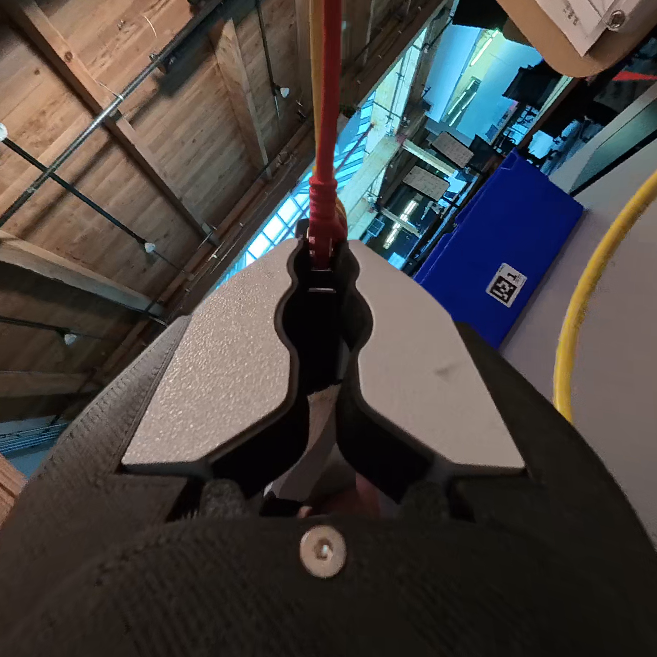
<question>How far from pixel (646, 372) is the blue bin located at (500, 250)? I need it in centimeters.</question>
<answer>24</answer>
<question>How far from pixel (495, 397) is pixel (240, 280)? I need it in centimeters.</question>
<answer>7</answer>
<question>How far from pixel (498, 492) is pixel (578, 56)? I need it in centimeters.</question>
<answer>40</answer>
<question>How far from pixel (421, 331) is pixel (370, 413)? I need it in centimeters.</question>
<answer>3</answer>
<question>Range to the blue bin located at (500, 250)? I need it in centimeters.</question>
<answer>42</answer>
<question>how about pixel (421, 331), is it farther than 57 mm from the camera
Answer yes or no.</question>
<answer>Yes</answer>
